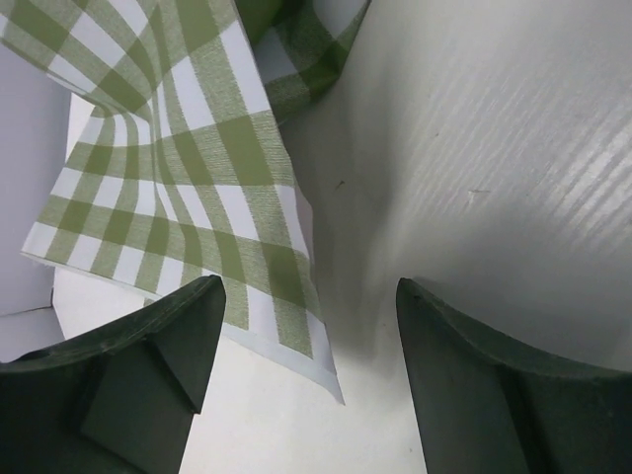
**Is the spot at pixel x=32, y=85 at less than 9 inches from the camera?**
No

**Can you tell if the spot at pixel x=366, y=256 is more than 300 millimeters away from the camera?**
No

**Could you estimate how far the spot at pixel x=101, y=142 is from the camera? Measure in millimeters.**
302 millimeters

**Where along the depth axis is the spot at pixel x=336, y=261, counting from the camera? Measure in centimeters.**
18.1 centimeters

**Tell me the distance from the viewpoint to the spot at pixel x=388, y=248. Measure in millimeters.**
159 millimeters

